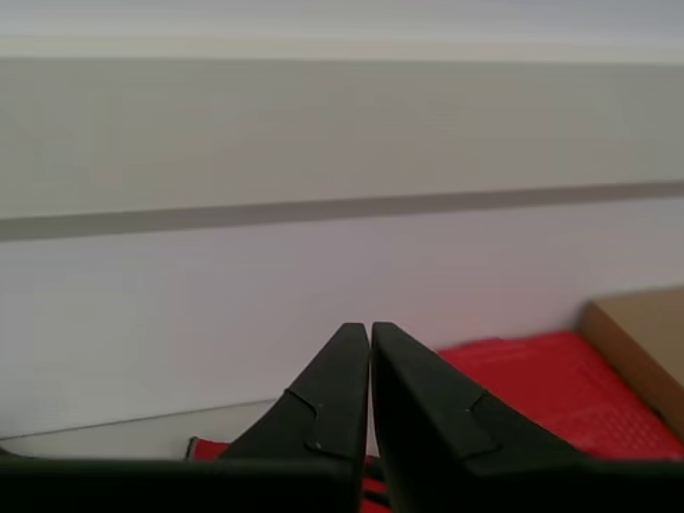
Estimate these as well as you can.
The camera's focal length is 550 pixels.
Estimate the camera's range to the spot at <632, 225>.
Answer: Depth: 0.648 metres.
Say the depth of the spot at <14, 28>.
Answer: Roughly 0.363 metres from the viewpoint.
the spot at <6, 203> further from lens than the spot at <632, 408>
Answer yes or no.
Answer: No.
